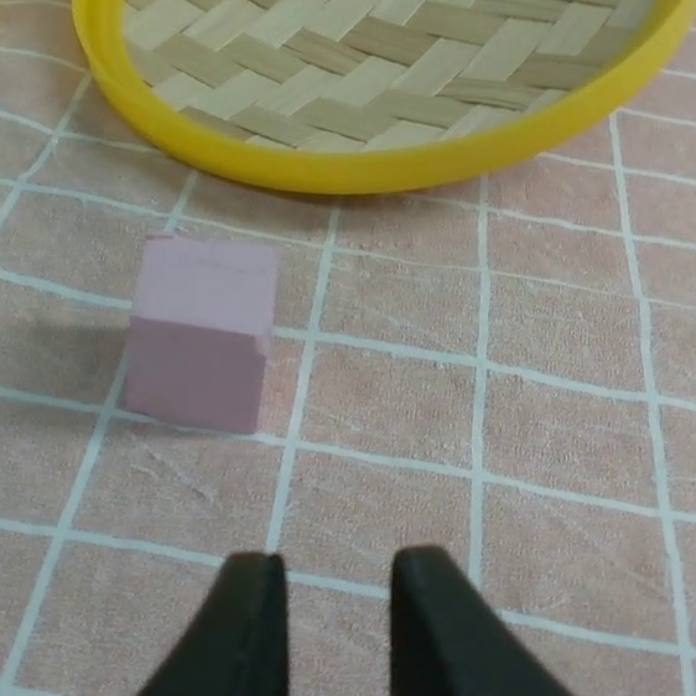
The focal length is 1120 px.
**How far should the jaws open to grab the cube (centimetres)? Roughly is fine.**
The cube: about 3 cm.

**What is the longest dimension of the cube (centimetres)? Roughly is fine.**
I'd guess 5 cm.

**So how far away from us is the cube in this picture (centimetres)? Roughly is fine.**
Looks like 27 cm.

